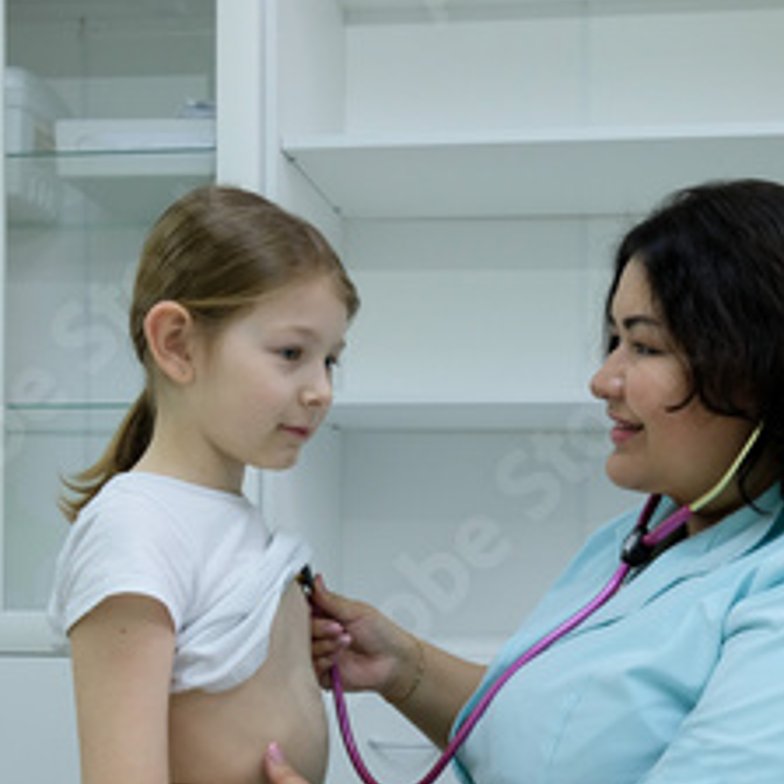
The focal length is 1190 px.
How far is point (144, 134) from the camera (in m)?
1.958
